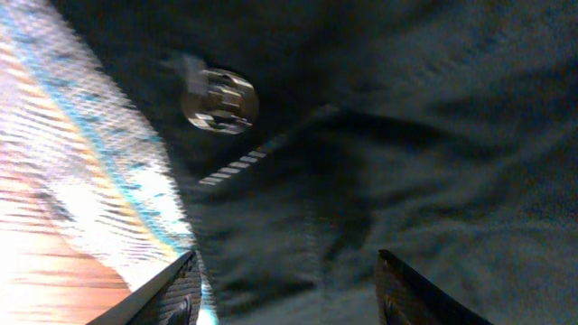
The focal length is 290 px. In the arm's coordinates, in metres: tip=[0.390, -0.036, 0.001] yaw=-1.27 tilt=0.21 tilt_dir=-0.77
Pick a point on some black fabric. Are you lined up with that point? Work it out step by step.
Black fabric: at (432, 179)
Spot straight below the gripper: (281, 245)
Offset right in the image ≈ 0.056 m
Offset up in the image ≈ 0.022 m
Image right, in the arm's axes = (cos(yaw), sin(yaw)) = (cos(-1.27), sin(-1.27)) = (0.296, -0.955)
Image up, in the arm's axes = (-sin(yaw), cos(yaw)) = (0.955, 0.296)
Move = offset right · image right + offset up · image up = 0.056 · (0.296, -0.955) + 0.022 · (0.955, 0.296) = (0.038, -0.047) m
New position = tip + move = (0.390, -0.036) + (0.038, -0.047) = (0.428, -0.083) m
Distance to move = √(0.038² + (-0.047)²) = 0.060 m
Lined up (within 0.02 m)? 0.060 ≥ 0.02, so no
